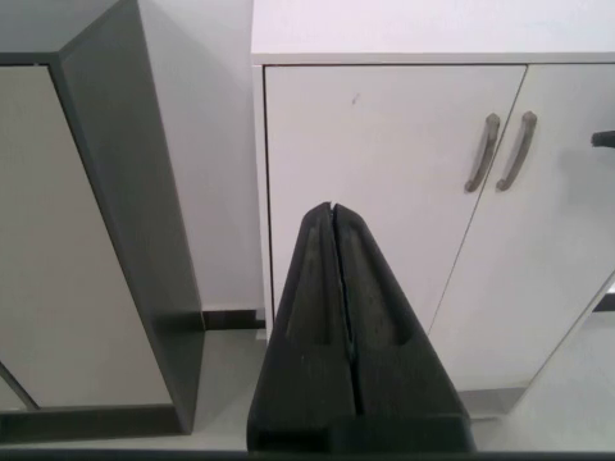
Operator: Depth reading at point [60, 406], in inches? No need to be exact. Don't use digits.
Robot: twenty-nine inches
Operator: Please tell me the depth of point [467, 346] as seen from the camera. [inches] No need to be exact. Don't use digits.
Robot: twenty-eight inches
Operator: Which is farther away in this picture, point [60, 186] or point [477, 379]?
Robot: point [477, 379]
